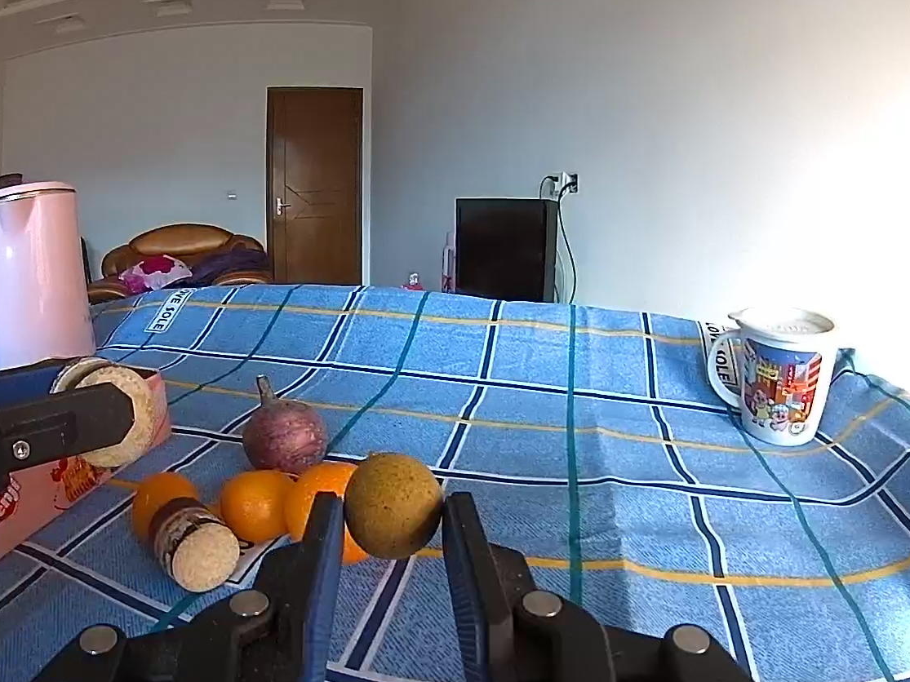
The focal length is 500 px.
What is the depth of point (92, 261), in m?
3.81
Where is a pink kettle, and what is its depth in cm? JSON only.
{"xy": [36, 285], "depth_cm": 44.6}
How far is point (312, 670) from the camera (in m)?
0.07
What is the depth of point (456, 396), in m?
0.41
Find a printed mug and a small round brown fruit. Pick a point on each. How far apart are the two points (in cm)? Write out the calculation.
Printed mug: pixel (788, 347), depth: about 28.4 cm
Small round brown fruit: pixel (393, 494), depth: about 11.6 cm
Gap across the image: about 29.9 cm
Depth gap = 28.4 - 11.6 = 16.8 cm
Total distance = sqrt(gap across the image^2 + depth gap^2) = sqrt(29.9^2 + 16.8^2) = 34.3 cm
